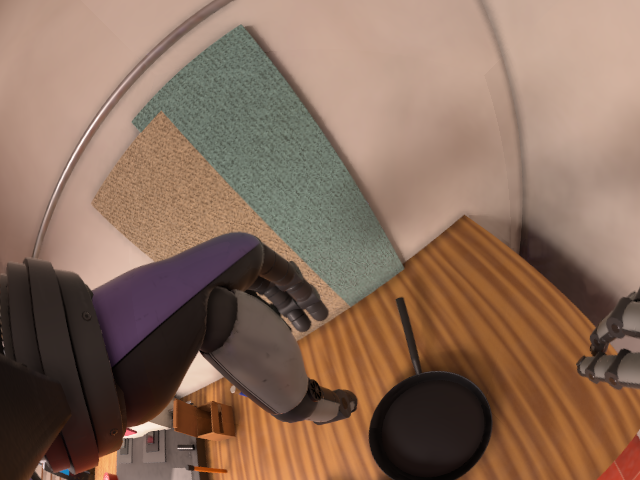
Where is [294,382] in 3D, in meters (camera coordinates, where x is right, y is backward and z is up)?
(-0.015, -0.130, -0.086)

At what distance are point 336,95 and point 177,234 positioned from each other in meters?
0.43

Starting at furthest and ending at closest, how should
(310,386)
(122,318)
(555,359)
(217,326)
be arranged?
(555,359), (310,386), (217,326), (122,318)

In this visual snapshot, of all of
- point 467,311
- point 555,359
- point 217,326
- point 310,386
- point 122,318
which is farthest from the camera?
point 467,311

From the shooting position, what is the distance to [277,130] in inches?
15.98

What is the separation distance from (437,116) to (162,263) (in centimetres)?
61.3

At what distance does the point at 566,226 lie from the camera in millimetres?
567

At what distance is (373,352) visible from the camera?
583 mm

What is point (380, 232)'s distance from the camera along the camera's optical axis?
59.8cm

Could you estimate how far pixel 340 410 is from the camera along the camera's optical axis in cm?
16.8

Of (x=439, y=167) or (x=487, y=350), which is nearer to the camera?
(x=487, y=350)

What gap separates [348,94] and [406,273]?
511mm

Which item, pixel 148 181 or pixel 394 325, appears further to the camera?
pixel 394 325

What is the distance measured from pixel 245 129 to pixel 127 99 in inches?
9.87

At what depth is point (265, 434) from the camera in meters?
0.55

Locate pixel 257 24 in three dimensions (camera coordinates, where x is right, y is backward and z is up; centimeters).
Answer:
(-11.1, -30.1, 38.2)

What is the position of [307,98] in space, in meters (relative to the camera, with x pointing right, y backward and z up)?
(-0.024, -0.405, 0.267)

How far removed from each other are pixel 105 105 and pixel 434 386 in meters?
0.89

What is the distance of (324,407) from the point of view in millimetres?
153

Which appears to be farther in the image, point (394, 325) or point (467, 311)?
point (394, 325)

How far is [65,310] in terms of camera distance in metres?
0.05

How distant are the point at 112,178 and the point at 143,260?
213 mm

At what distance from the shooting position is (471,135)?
1.772 ft
